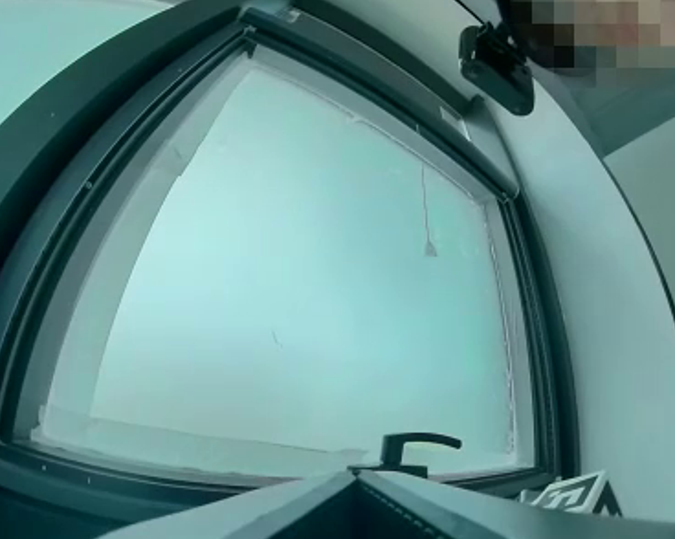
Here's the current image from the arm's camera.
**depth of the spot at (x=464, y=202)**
Estimated at 30.0 in.

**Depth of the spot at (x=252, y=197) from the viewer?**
The spot at (x=252, y=197) sits about 15.7 in away.

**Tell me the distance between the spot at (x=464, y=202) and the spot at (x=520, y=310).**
The distance is about 13.4 in.

